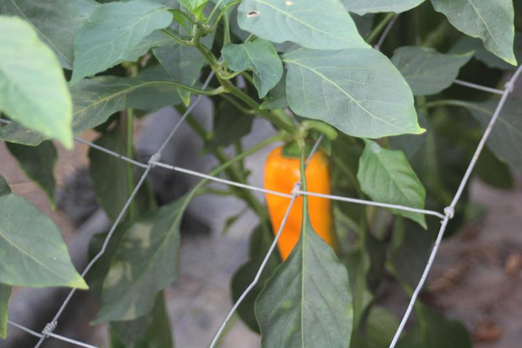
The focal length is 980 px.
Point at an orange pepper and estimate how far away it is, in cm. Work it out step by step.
Pixel: (285, 184)
Edge pixels: (281, 146), (288, 256)
Apparent span = sqrt((288 - 281)**2 + (256 - 146)**2) = 110 px
Actual span ~ 12.3 cm
Depth = focal length * actual span / apparent span = 980 * 12.3 / 110 = 109.6 cm
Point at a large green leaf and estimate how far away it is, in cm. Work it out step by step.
Pixel: (350, 91)
Edge pixels: (284, 61), (415, 115)
Apparent span = sqrt((415 - 284)**2 + (115 - 61)**2) = 142 px
Actual span ~ 12.7 cm
Depth = focal length * actual span / apparent span = 980 * 12.7 / 142 = 87.6 cm
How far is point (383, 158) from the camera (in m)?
0.959
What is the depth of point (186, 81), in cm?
91.9
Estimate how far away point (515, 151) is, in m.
1.087
